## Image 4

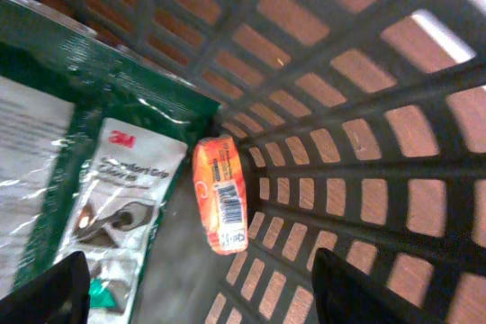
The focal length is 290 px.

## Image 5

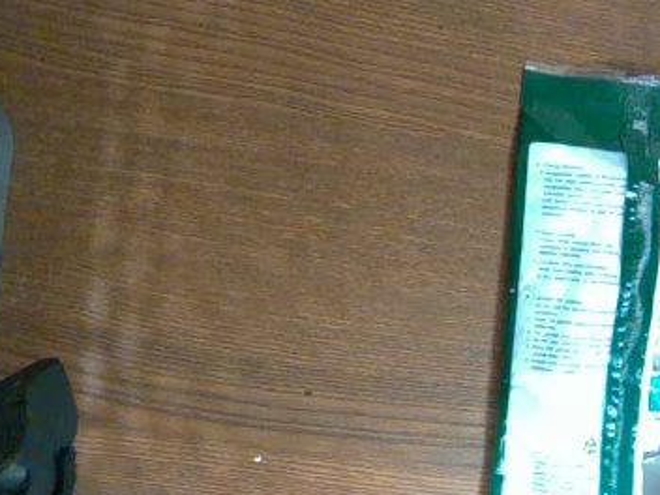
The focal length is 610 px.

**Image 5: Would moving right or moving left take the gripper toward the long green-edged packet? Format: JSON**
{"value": "right"}

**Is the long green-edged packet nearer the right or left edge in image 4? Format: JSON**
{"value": "left"}

